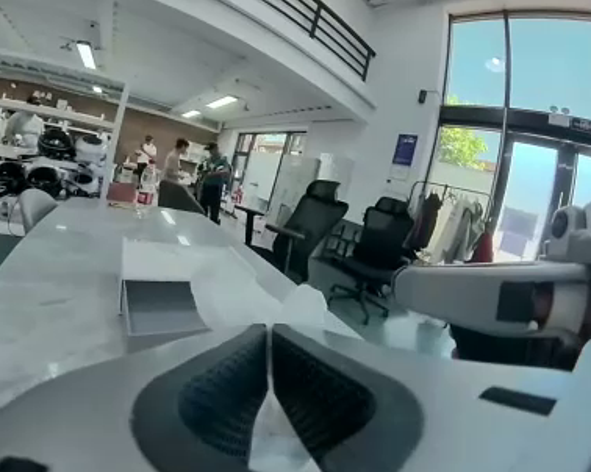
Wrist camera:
Estimate the camera's range to the box at x=160, y=296. Use meters. Number only. 0.35
From this vantage point, how far off is the surface at x=180, y=335, in meters? Number only. 0.27
Which is nearer to the camera, would you say: the surface at x=290, y=128 or the surface at x=313, y=25? surface at x=313, y=25
